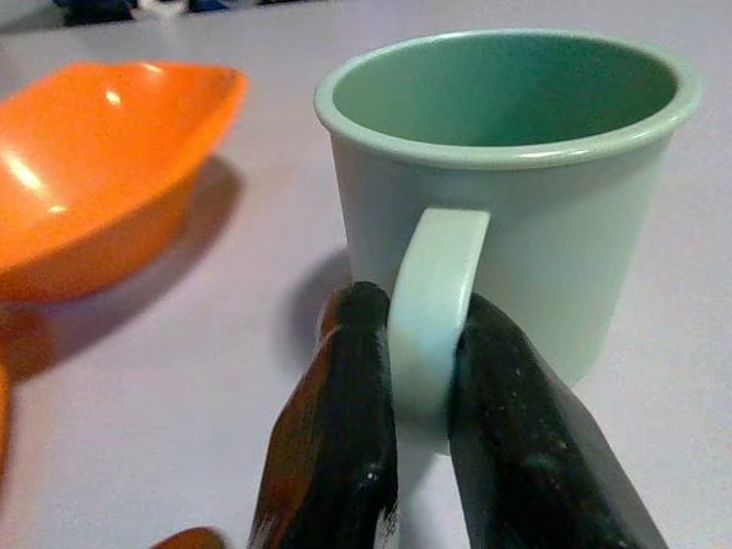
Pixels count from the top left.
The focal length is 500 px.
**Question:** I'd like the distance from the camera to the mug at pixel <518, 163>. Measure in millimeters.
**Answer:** 86 mm

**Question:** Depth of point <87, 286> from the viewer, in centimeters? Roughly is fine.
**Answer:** 21 cm

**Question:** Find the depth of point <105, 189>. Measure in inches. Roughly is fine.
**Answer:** 11 in

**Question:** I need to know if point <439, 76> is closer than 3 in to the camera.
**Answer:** no

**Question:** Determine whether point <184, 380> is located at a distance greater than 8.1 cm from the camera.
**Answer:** yes

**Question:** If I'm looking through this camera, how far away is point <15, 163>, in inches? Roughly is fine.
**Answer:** 10 in

